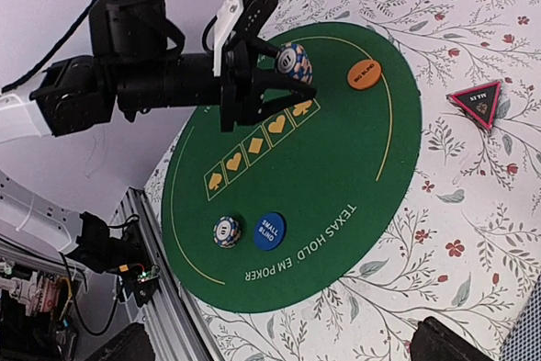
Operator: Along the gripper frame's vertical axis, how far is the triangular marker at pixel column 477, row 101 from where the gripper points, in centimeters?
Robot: Up: 4.7 centimeters
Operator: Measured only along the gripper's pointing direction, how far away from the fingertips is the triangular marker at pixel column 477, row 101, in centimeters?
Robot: 21.6 centimeters
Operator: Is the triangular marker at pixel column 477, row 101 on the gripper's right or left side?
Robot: Right
